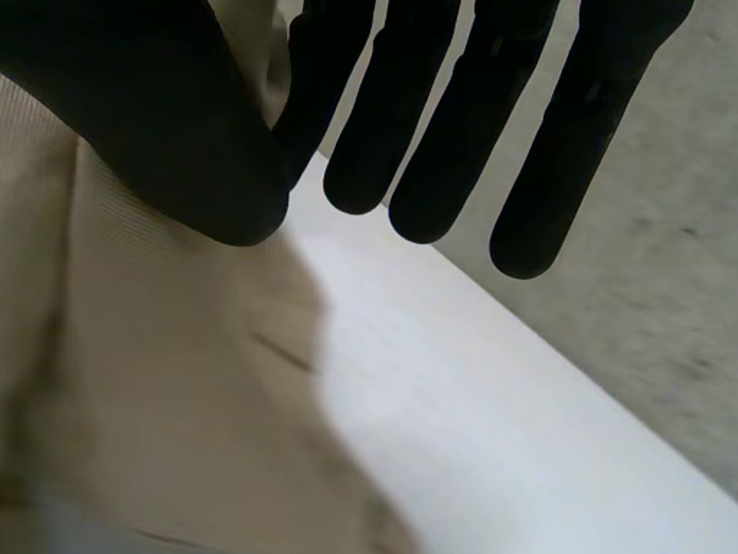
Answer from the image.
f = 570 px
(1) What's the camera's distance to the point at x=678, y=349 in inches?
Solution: 20.6 inches.
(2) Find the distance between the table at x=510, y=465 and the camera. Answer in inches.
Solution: The depth is 14.4 inches.
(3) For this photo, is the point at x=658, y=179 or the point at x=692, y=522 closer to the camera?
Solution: Going with the point at x=692, y=522.
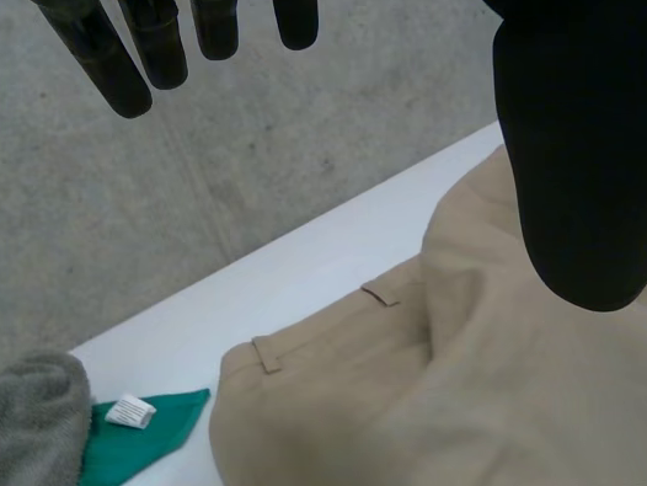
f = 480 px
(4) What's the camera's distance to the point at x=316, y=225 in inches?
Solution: 30.0 inches.
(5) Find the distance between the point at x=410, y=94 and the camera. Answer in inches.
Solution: The depth is 33.8 inches.
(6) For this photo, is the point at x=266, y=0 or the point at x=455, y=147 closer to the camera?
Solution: Going with the point at x=266, y=0.
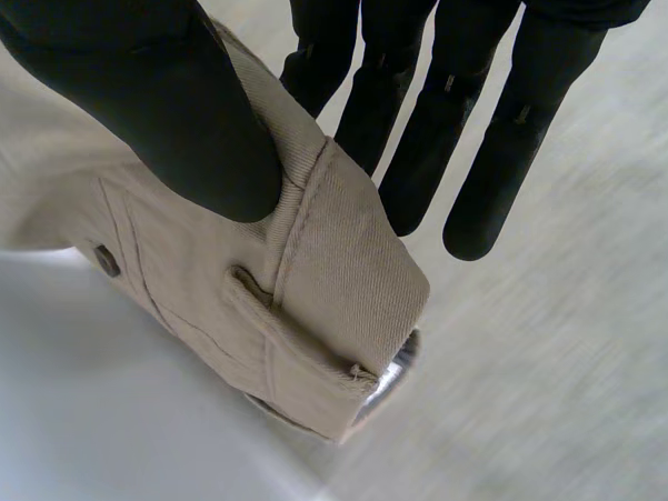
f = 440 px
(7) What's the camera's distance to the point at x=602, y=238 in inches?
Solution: 20.5 inches.
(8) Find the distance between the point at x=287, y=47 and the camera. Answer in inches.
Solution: The depth is 25.9 inches.
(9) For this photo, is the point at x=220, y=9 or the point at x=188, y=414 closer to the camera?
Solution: Going with the point at x=188, y=414.
